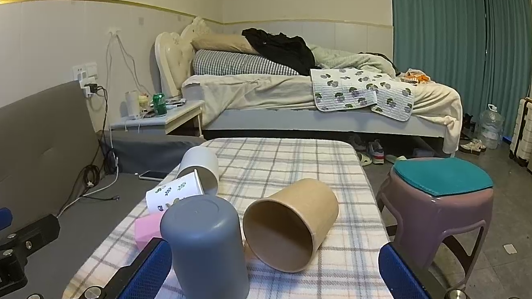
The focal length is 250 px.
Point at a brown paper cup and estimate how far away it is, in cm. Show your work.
Pixel: (286, 226)
Edges: (263, 261), (312, 179)
Size in pixels = √((312 − 263)² + (261 − 179)²) = 96 px
True size ≈ 11.1 cm
Distance = focal length × true size ÷ size in pixels = 250 × 11.1 ÷ 96 = 28.9 cm
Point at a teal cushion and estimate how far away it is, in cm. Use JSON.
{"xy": [438, 177], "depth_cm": 52.2}
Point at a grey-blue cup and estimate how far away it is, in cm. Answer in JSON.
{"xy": [201, 226], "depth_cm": 17.7}
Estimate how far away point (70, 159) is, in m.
0.71
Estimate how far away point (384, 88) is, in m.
1.38
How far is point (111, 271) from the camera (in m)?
0.24
